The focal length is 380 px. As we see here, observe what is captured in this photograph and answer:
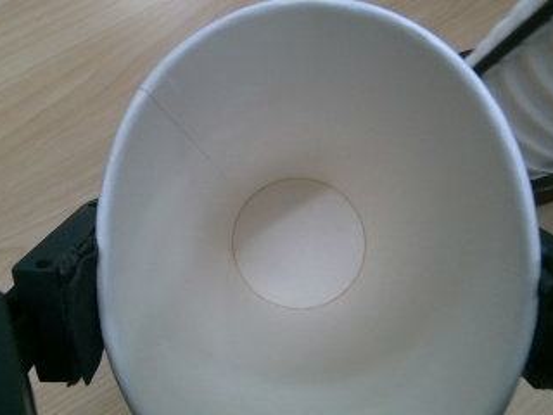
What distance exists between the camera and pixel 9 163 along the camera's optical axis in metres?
0.209

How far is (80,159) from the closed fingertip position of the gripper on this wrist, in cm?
15.9

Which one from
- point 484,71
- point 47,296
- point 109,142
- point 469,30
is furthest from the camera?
point 469,30

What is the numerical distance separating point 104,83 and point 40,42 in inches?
2.13

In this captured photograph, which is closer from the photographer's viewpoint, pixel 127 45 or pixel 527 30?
pixel 527 30

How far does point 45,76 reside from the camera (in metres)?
0.227

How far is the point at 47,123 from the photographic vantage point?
0.219m

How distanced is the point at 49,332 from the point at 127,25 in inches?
9.38

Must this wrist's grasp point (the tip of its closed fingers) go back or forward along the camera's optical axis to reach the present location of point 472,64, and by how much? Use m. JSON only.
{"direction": "forward", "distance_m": 0.079}

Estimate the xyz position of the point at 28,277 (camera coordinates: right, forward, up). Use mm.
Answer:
(-42, 60, -12)

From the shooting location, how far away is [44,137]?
0.216 meters

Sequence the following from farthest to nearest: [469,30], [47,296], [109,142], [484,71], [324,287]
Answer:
[469,30]
[109,142]
[484,71]
[324,287]
[47,296]

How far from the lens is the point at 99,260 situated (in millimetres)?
71

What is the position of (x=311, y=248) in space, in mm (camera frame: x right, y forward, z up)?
(13, 145, -16)

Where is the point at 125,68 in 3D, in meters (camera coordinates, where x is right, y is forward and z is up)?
(-0.098, 0.235, 0.090)

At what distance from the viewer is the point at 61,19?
239 millimetres

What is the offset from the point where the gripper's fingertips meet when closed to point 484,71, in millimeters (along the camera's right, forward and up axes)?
(98, 71, 72)

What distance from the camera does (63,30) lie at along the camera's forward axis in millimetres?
237

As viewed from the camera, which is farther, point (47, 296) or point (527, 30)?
point (527, 30)

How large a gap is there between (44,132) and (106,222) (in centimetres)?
18.7

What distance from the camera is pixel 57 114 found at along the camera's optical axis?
8.69 inches

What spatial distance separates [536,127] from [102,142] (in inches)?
8.87

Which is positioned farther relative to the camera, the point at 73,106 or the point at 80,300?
the point at 73,106

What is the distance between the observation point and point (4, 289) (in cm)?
19.0

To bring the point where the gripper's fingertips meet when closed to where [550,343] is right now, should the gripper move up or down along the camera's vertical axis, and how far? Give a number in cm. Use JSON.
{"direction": "down", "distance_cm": 1.7}

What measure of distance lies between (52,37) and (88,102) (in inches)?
2.22
